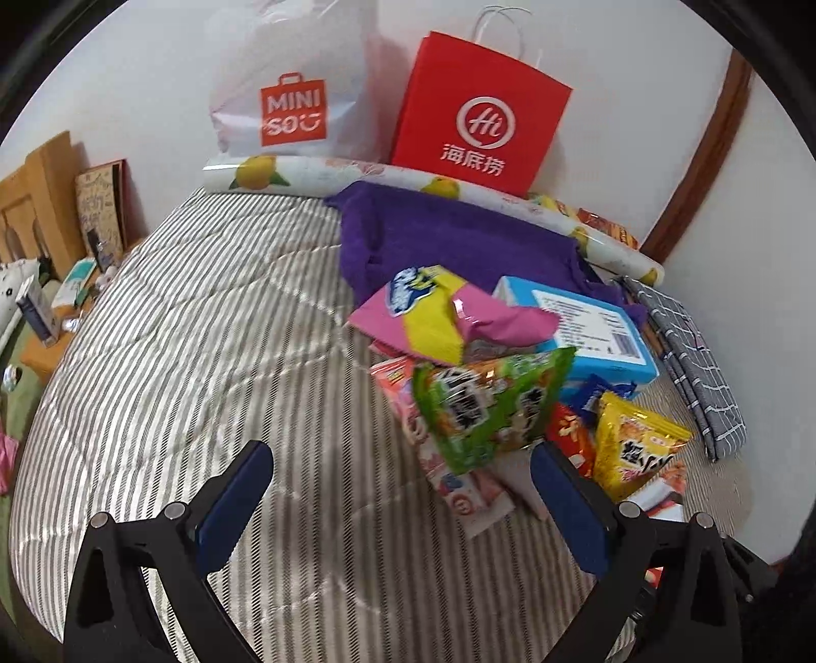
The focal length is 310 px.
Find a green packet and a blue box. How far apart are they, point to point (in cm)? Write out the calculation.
Green packet: at (483, 408), depth ≈ 13.4 cm
Blue box: at (613, 351), depth ≈ 20.7 cm
Offset across the image ≈ 13.3 cm
Depth offset = 20.7 - 13.4 = 7.3 cm
Straight-line distance = √(offset across the image² + depth offset²) = √(13.3² + 7.3²) = 15.2 cm
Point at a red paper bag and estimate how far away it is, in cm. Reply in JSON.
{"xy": [480, 116], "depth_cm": 33.4}
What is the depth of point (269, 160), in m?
0.317
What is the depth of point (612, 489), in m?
0.157
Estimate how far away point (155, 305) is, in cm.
20.1
